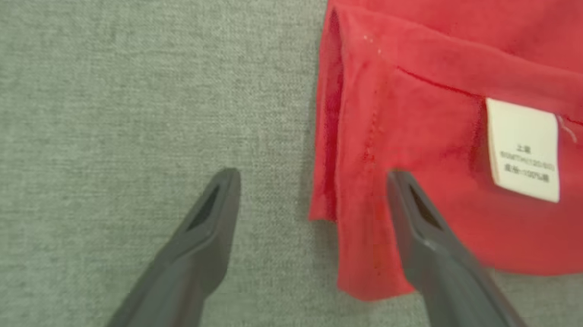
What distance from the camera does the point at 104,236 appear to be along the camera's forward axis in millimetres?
105

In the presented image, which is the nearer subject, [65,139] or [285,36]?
[65,139]

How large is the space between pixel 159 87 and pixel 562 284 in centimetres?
15.7

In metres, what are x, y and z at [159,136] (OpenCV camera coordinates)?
(-0.040, -0.008, 0.114)

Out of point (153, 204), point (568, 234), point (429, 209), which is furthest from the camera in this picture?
point (568, 234)

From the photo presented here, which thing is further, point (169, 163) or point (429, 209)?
point (169, 163)

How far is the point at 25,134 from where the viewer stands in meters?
0.108

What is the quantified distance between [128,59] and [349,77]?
0.071 metres

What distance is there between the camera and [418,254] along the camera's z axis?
0.273 feet

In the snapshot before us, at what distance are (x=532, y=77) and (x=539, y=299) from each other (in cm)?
8.1

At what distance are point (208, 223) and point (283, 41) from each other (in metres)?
0.074

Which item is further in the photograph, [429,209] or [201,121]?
[201,121]

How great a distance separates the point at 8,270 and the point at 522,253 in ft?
0.535

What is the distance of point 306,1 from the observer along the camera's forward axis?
0.446 feet

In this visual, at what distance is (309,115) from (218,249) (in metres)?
0.058

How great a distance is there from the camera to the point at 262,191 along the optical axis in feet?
0.376

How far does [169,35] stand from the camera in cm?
12.3

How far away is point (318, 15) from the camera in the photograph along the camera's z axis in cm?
13.5

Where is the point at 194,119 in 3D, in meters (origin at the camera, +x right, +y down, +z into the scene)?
(-0.030, -0.014, 0.117)

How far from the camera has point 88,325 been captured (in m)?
0.100

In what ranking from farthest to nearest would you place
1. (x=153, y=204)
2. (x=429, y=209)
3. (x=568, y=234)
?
1. (x=568, y=234)
2. (x=153, y=204)
3. (x=429, y=209)

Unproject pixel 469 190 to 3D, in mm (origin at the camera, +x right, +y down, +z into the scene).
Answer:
(62, 9, 125)

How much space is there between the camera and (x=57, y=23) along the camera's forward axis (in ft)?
0.389
